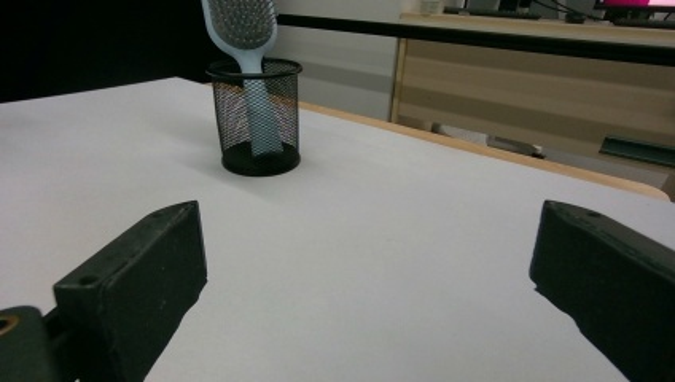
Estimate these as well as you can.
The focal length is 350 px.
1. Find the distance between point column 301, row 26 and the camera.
approximately 1330 millimeters
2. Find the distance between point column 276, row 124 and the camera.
approximately 325 millimeters
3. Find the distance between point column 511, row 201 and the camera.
approximately 322 millimeters
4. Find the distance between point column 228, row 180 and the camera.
approximately 332 millimeters
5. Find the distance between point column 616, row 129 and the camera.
approximately 1167 millimeters
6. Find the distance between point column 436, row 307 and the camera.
approximately 204 millimeters
